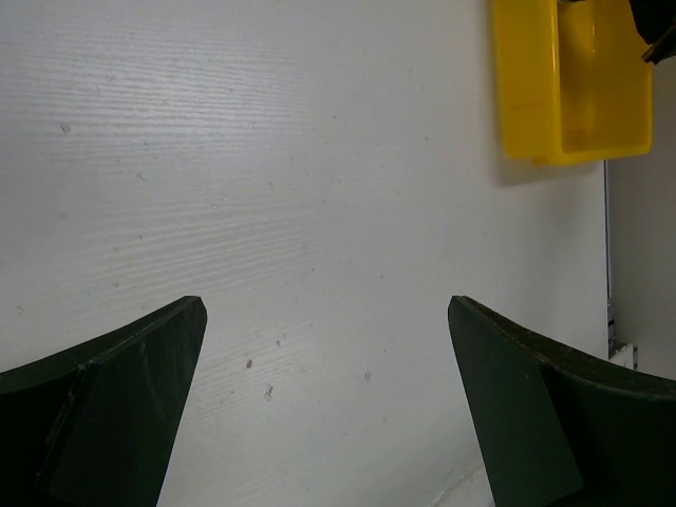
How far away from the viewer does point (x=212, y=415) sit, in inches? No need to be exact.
10in from the camera.
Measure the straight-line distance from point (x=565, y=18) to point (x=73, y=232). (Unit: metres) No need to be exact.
Around 0.56m.
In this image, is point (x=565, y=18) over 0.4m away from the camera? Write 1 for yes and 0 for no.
1
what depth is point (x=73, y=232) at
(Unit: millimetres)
Roughly 212mm.
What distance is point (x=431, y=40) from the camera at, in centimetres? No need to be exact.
Close to 36cm.
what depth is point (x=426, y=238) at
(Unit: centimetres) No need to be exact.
Depth: 37cm.
